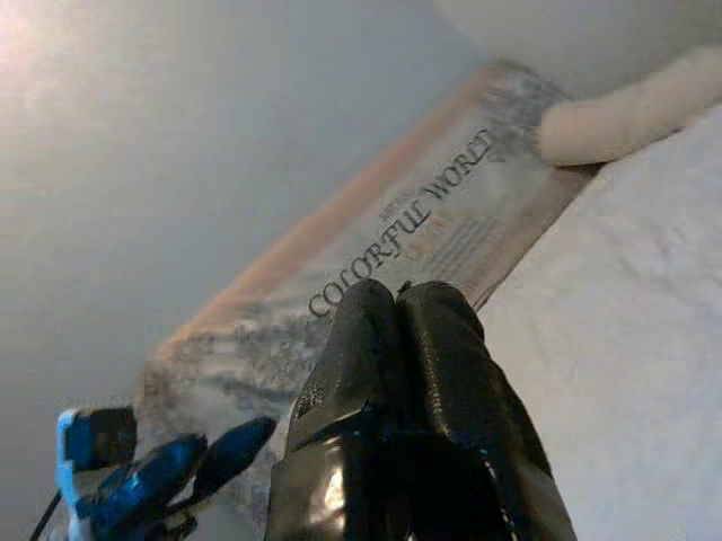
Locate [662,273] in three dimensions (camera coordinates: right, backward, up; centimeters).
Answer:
(40.4, -60.2, -0.8)

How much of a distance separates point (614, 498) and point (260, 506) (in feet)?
2.60

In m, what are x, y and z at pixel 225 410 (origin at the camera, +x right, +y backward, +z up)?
(-0.304, -1.057, -0.330)

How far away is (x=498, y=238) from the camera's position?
3.966ft

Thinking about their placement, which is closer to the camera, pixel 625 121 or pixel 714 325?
pixel 714 325

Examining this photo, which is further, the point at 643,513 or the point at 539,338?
the point at 539,338

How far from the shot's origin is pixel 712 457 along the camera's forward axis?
34.3 centimetres

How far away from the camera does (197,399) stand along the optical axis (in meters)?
1.06

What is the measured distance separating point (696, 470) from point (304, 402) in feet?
1.33

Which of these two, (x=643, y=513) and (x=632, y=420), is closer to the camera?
(x=643, y=513)

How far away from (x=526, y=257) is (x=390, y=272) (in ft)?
1.11

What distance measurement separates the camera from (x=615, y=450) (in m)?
0.42

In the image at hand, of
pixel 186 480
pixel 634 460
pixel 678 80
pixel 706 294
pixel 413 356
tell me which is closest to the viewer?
pixel 413 356

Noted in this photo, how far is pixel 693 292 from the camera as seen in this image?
517mm

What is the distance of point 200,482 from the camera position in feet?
1.03

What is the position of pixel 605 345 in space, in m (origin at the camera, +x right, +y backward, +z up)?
(0.313, -0.576, -0.099)

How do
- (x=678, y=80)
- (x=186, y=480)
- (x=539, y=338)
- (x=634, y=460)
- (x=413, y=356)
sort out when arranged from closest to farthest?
(x=413, y=356) < (x=186, y=480) < (x=634, y=460) < (x=539, y=338) < (x=678, y=80)

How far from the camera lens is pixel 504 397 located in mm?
67

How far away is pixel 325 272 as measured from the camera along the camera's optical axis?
116.5 cm

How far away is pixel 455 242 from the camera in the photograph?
47.34 inches

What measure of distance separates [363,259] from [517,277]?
376mm

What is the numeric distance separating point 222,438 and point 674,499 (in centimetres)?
33.7
